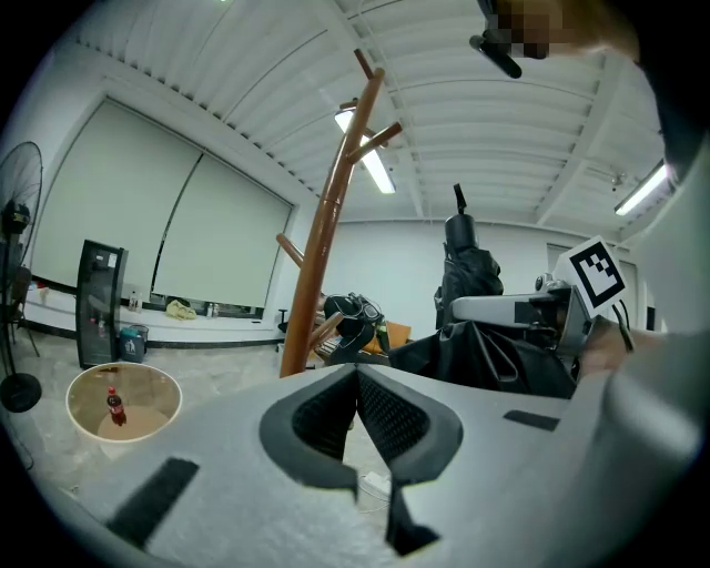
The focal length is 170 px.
(1) Would the stand at column 327, row 232 be more than 1 foot from the camera in this shot?
Solution: no
(2) Point column 428, row 246 is how far from the camera, in feet?
Solution: approx. 8.9 feet
(3) How far does point column 396, row 277 lie from the point of view of this shot, in feet?
Solution: approx. 9.5 feet
(4) Point column 253, row 259 — depth, in feet?
Solution: approx. 8.1 feet
(5) Compute the depth of point column 414, row 308 in camera coordinates. I need it in feet.
Solution: approx. 8.7 feet
(6) camera to point column 245, row 201 distance pls
I need it in feet.
Solution: approx. 7.1 feet
(7) How far back from the lens is point column 304, row 206, in feet?
Solution: approx. 9.6 feet
(8) What distance separates point column 425, row 141 from the camera, in feet?
Solution: approx. 4.8 feet
